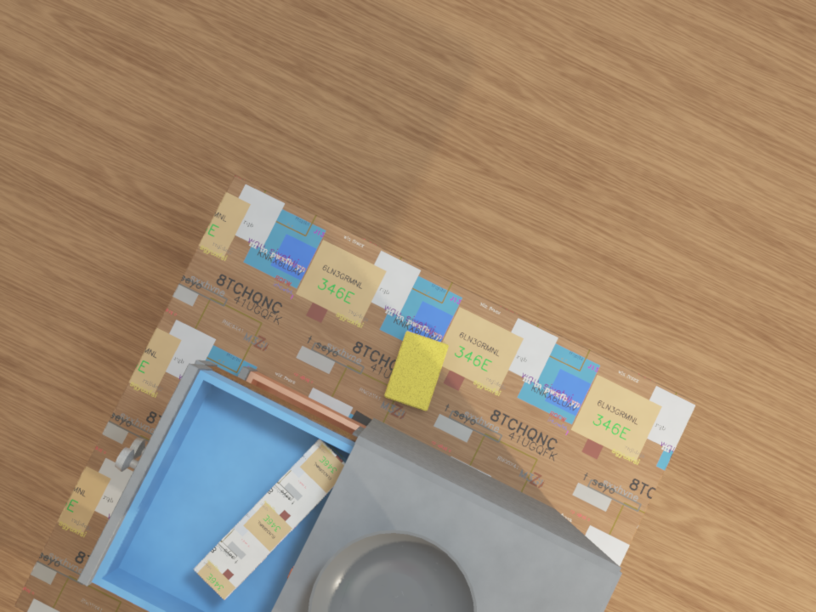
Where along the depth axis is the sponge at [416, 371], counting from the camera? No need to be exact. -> Roughly 1.5 m.
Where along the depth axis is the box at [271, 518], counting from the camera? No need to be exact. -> Roughly 1.1 m.
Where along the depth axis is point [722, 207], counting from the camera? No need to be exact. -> Roughly 2.3 m.
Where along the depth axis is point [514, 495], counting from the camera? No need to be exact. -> Roughly 1.4 m.
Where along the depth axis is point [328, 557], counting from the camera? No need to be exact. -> Roughly 1.1 m.
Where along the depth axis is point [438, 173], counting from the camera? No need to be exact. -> Roughly 2.3 m.
